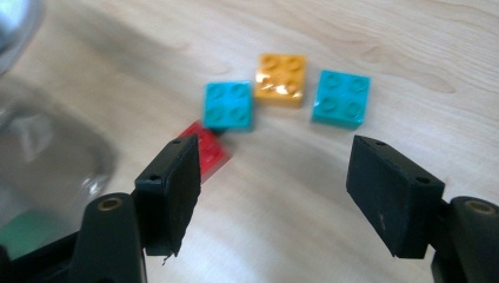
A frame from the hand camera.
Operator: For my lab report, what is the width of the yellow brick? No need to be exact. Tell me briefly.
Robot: That'd be about 0.03 m.
